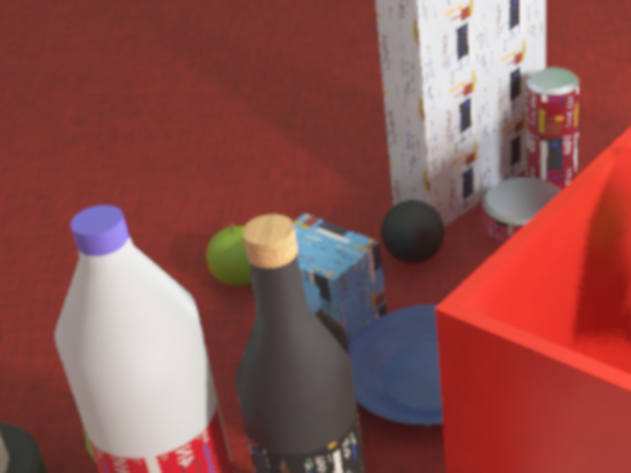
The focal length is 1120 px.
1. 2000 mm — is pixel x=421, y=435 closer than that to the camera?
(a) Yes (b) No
a
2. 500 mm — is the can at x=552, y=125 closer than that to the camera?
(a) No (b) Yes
a
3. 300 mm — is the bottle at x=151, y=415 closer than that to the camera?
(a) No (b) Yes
a
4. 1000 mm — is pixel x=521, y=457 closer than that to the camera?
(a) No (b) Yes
b
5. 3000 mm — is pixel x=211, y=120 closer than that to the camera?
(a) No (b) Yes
b
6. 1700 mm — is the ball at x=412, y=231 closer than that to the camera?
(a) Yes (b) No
a
